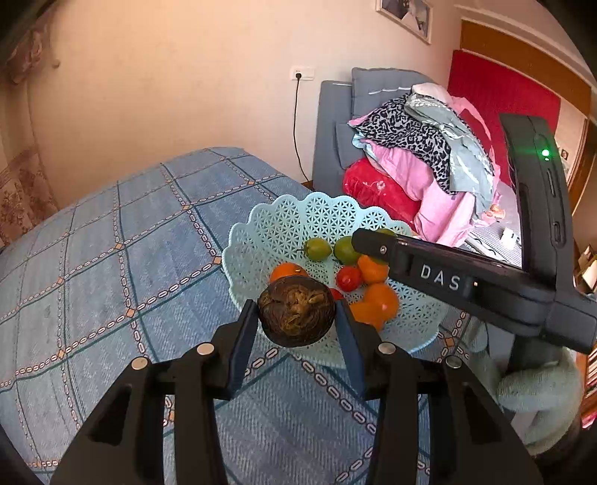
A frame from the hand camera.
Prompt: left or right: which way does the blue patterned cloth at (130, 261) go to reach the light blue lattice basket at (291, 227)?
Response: right

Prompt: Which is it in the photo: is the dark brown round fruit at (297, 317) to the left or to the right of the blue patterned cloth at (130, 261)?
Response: right

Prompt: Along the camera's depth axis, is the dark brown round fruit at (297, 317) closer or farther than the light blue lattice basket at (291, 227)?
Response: closer

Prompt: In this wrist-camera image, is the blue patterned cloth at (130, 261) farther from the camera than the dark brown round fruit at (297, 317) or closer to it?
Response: farther

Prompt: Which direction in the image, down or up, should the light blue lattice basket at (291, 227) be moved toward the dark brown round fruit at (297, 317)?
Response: down

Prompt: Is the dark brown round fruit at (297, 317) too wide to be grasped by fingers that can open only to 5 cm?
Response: no

